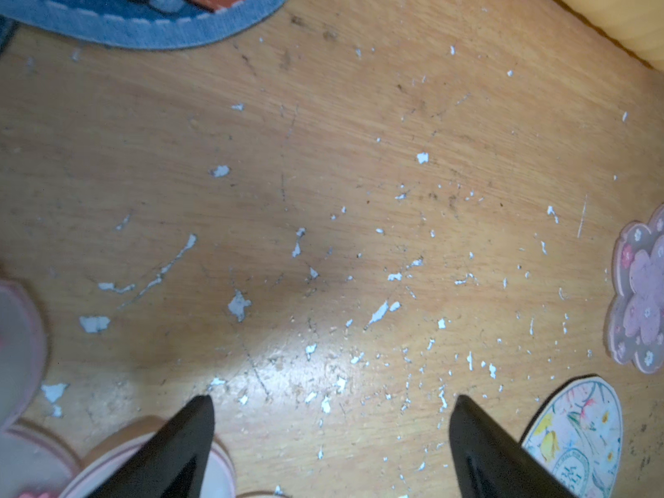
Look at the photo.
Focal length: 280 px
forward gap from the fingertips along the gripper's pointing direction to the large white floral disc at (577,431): 84 millimetres
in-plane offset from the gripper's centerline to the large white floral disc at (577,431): 221 millimetres right / 150 millimetres down
